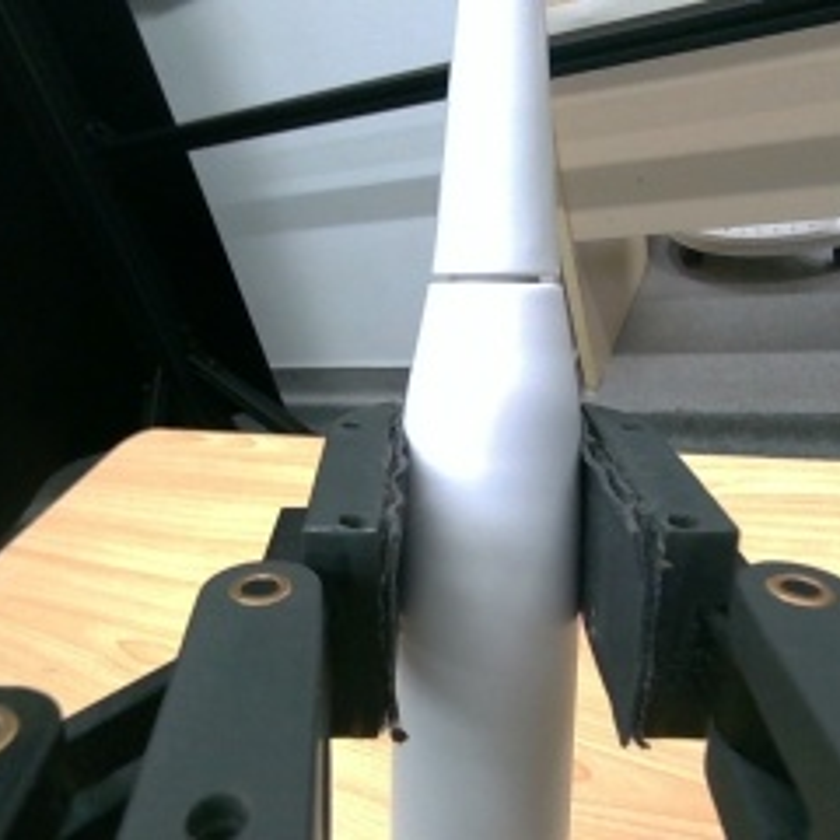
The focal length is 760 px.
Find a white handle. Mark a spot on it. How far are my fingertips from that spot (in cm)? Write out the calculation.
Where the fingertips would meet: pixel (482, 463), depth ≈ 11.2 cm
White handle: pixel (488, 526), depth ≈ 9.1 cm
Forward = object depth − fingertip depth = 9.1 − 11.2 = -2.1 cm
Right of the fingertips ≈ -0.1 cm
Down from the fingertips ≈ 0.6 cm
Total distance = √(forward² + right² + down²) = √((-2.1)² + (-0.1)² + 0.6²) = 2.2 cm
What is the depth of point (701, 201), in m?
1.26
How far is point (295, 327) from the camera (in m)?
1.74
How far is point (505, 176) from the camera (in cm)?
9.2
